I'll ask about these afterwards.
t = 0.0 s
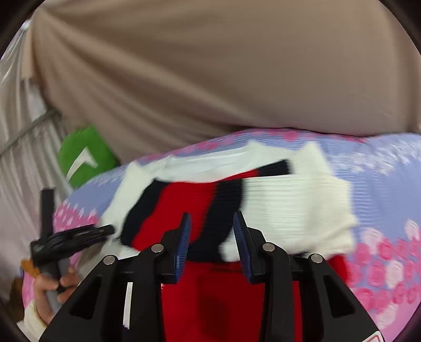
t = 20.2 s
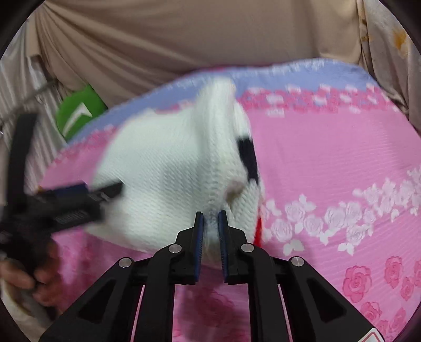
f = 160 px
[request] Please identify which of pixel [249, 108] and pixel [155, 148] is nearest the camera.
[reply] pixel [155, 148]
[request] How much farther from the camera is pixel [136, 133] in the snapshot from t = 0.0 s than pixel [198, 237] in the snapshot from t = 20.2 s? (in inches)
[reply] 16.0 inches
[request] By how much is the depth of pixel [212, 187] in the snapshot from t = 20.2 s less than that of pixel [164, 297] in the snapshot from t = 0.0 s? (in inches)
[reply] 1.5 inches
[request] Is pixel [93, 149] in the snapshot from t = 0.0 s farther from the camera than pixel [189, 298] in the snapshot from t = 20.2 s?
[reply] yes
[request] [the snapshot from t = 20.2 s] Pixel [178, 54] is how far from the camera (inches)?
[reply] around 18.5 inches
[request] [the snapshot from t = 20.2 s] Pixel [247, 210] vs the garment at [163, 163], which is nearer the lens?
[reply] pixel [247, 210]
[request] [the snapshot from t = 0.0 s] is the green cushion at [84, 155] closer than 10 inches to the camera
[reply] no
